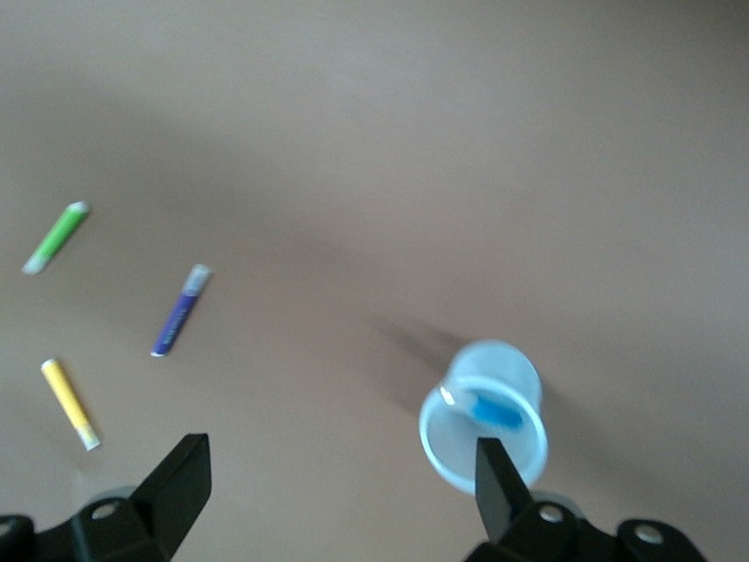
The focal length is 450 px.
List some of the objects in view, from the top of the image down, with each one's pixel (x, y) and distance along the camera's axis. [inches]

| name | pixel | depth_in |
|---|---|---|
| green marker | [75, 213] | 21.2 |
| purple marker | [198, 276] | 19.5 |
| yellow marker | [53, 371] | 23.7 |
| clear blue plastic cup | [496, 371] | 13.6 |

